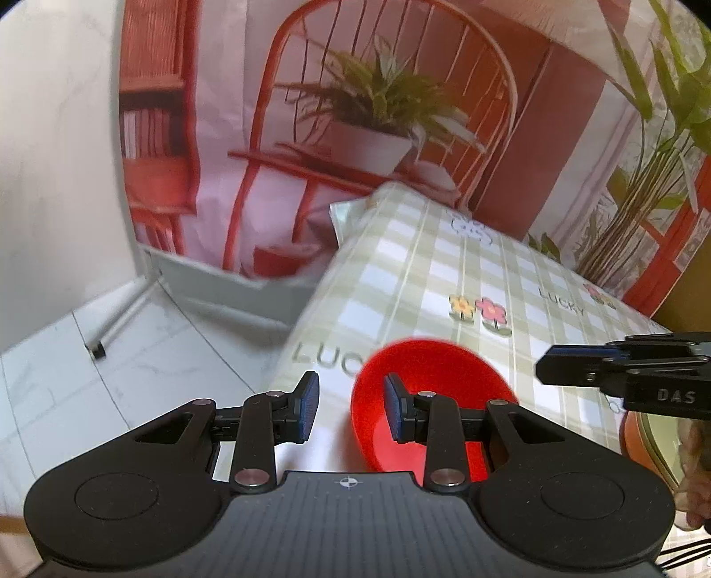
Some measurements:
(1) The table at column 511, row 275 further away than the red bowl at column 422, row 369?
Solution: yes
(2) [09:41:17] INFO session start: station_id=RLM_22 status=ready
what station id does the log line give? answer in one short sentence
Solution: the station id is RLM_22.
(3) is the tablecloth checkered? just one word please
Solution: yes
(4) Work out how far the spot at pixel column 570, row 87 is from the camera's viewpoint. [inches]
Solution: Depth: 13.6 inches.
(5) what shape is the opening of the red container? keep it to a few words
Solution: round, like a circle
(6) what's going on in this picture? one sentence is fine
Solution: a black gripper is reaching toward a red container on a table with a patterned cloth, with potted greenery and a red chair in the background.
